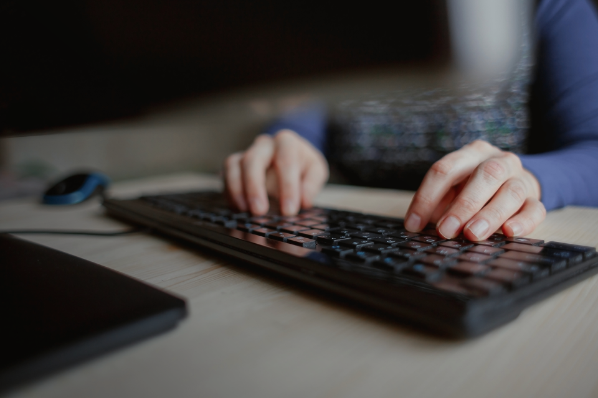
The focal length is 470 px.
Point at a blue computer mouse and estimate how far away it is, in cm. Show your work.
Pixel: (76, 188)
Edges: (42, 199), (109, 178)
Span in pixels = √((109 − 42)² + (199 − 178)²) = 70 px
Actual span ≈ 8.5 cm
Depth = focal length × actual span ÷ span in pixels = 470 × 8.5 ÷ 70 = 57.1 cm
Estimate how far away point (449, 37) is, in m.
0.292
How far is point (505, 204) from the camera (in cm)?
31.4
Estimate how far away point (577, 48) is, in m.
0.571
